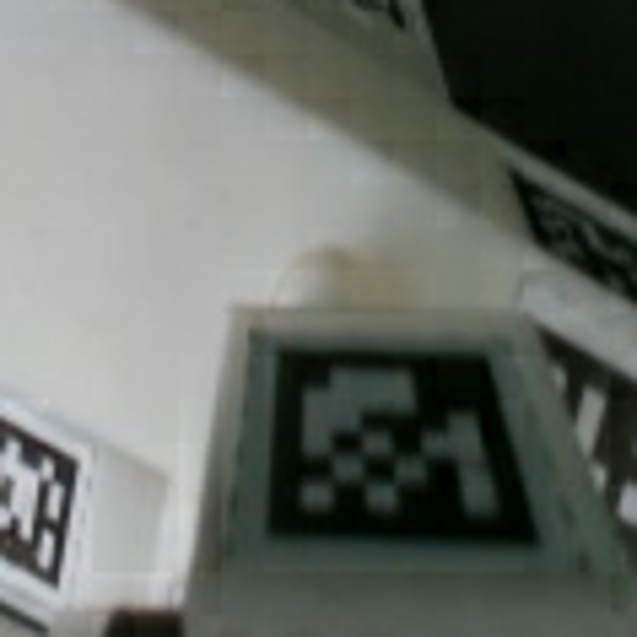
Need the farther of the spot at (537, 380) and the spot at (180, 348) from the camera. Of the two, the spot at (537, 380) and the spot at (180, 348), the farther is the spot at (180, 348).
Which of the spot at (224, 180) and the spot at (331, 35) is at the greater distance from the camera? Between the spot at (224, 180) and the spot at (331, 35), the greater distance from the camera belongs to the spot at (331, 35).
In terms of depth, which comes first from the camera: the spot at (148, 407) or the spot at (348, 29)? Of the spot at (148, 407) and the spot at (348, 29), the lower depth value goes to the spot at (148, 407).
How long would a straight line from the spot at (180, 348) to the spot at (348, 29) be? A string stretched from the spot at (180, 348) to the spot at (348, 29) would measure 0.05 metres.
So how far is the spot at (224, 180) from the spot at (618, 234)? Taking depth into account, the spot at (224, 180) and the spot at (618, 234) are 0.06 metres apart.
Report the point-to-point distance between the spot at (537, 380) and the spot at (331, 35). The distance separating the spot at (537, 380) and the spot at (331, 35) is roughly 0.06 metres.
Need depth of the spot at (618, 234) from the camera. Along the camera's viewing axis, the spot at (618, 234) is 0.12 metres out.
